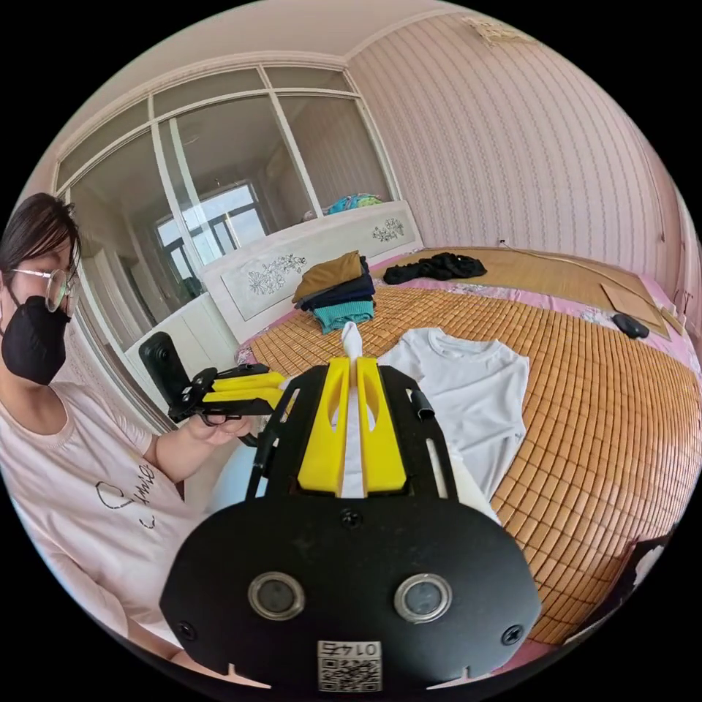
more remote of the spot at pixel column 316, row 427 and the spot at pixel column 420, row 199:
The spot at pixel column 420, row 199
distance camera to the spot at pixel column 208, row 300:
104.3 cm
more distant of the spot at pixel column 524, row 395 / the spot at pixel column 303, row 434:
The spot at pixel column 524, row 395
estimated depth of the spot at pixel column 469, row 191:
106.8 cm
